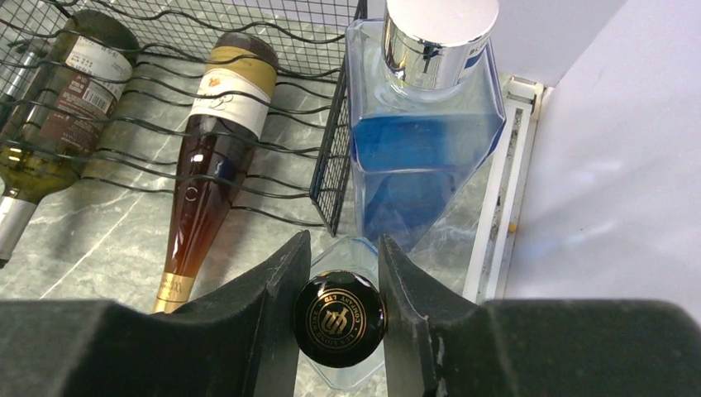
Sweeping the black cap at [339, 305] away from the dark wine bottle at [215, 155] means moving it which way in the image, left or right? right
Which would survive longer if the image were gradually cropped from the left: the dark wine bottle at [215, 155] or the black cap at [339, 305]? the black cap
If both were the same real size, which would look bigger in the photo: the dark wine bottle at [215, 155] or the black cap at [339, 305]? the black cap
